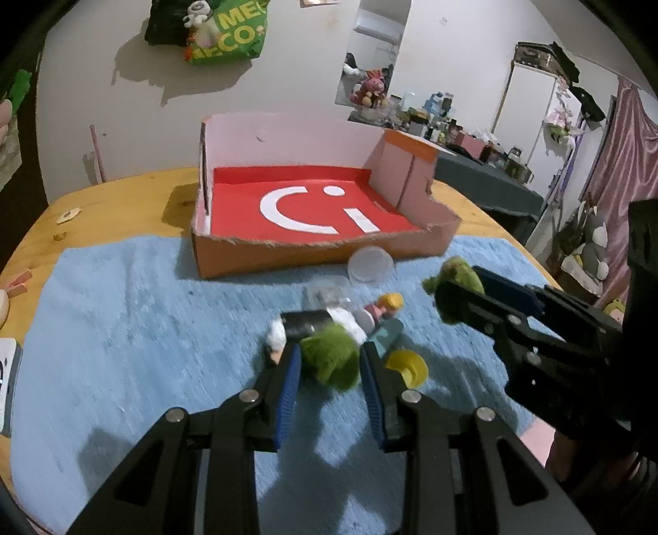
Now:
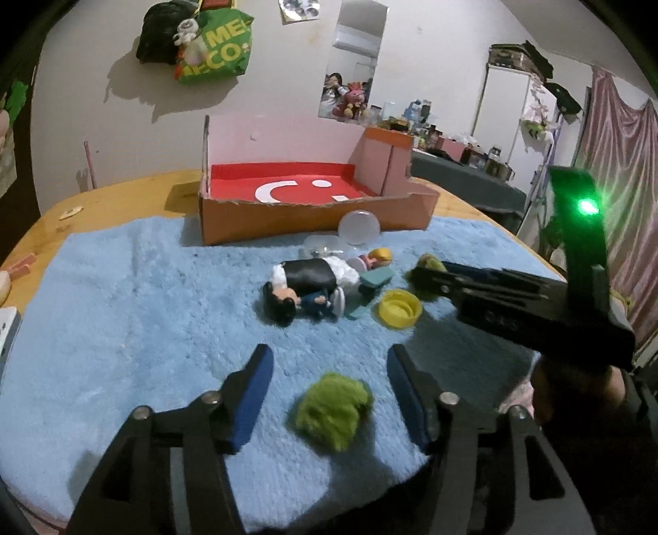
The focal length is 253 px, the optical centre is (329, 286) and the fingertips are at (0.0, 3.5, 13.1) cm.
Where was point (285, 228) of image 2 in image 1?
[289, 262]
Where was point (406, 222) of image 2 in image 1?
[422, 249]
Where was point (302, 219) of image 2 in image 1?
[307, 256]
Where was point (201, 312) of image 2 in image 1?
[197, 371]
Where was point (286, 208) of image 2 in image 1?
[288, 248]
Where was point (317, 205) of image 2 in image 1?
[325, 241]
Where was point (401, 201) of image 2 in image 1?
[418, 235]
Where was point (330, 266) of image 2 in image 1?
[334, 321]
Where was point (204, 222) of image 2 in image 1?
[198, 258]
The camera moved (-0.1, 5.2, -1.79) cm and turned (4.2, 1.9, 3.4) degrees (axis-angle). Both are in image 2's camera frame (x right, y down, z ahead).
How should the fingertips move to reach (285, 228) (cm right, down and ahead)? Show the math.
In image 1: (289, 262)
Lens distortion: small
Corrected for the turn = (289, 262) rotated by (-4.2, -1.9, -3.4) degrees = (280, 283)
Parallax in y = 283 - 228 = 55 px
Pixels from centre = 283 - 286 = -3 px
Depth = (focal length * move down - pixels from centre * move ahead) / parallax = (253 * 5.2 - (-3) * (-1.79)) / 55 = (1315.6 - 5.37) / 55 = 1310.23 / 55 = 23.8 cm
Right of the camera: about -4.2 cm
Down from the camera: about -5.6 cm
Offset = (right, down, depth) - fingertips = (-4.2, -5.6, 23.8) - (0.0, 3.5, 13.1) = (-4.2, -9.1, 10.7) cm
Is that point where the fingertips would close? no
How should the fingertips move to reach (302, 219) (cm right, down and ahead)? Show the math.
In image 1: (307, 256)
Lens distortion: small
Corrected for the turn = (307, 256) rotated by (-4.2, -1.9, -3.4) degrees = (297, 276)
Parallax in y = 276 - 219 = 57 px
Pixels from centre = 276 - 286 = -10 px
Depth = (focal length * move down - pixels from centre * move ahead) / parallax = (253 * 5.2 - (-10) * (-1.79)) / 57 = (1315.6 - 17.9) / 57 = 1297.7 / 57 = 22.8 cm
Right of the camera: about -2.5 cm
Down from the camera: about -6.2 cm
Offset = (right, down, depth) - fingertips = (-2.5, -6.2, 22.8) - (0.0, 3.5, 13.1) = (-2.5, -9.7, 9.7) cm
Is that point where the fingertips would close? no
